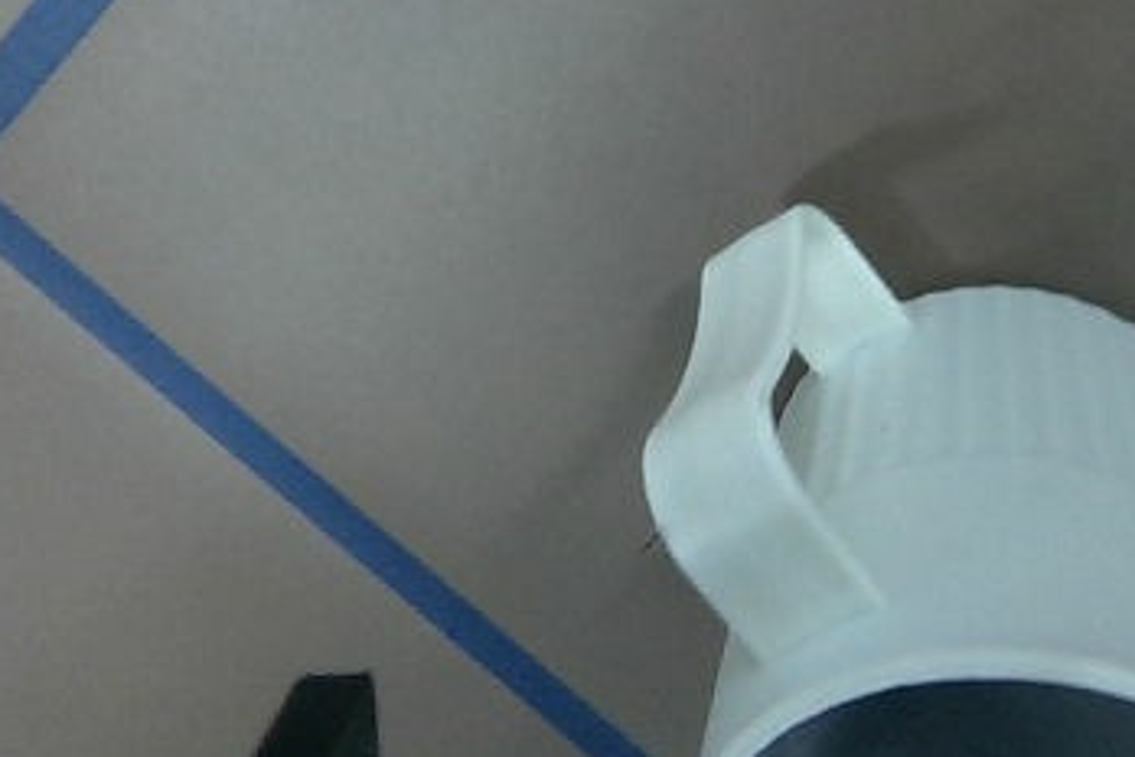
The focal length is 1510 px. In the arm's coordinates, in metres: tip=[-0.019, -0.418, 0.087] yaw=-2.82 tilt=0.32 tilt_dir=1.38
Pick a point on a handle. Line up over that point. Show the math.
Handle: at (764, 445)
Where the gripper would land: (833, 639)
Error right in the picture ≈ -0.008 m
Error up in the picture ≈ 0.021 m
Picture right, in the arm's axes = (cos(yaw), sin(yaw)) = (cos(-2.82), sin(-2.82)) = (-0.949, -0.316)
Picture up, in the arm's axes = (-sin(yaw), cos(yaw)) = (0.316, -0.949)
Move = error right × picture right + error up × picture up = -0.008 × (-0.949, -0.316) + 0.021 × (0.316, -0.949) = (0.014, -0.017) m
New position = tip + move = (-0.019, -0.418) + (0.014, -0.017) = (-0.005, -0.435) m
Length of the move = √(0.014² + (-0.017)²) = 0.022 m
Lined up to begin with (within 0.02 m)? 0.022 ≥ 0.02, so no
